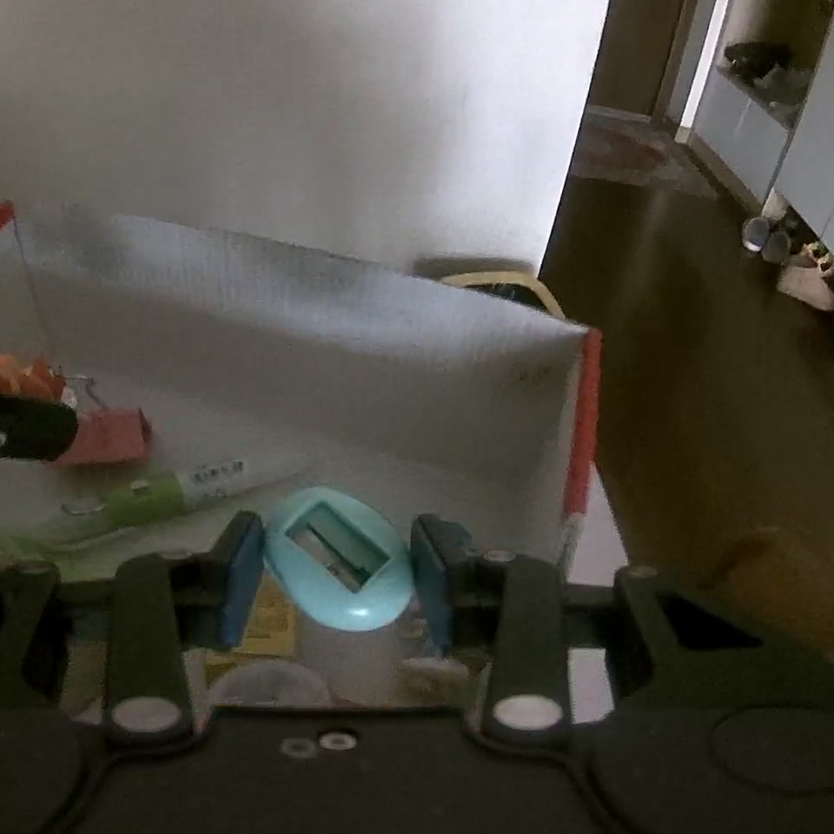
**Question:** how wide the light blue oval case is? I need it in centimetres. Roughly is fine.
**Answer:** Approx. 3 cm

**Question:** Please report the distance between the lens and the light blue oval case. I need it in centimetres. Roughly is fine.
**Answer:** Approx. 15 cm

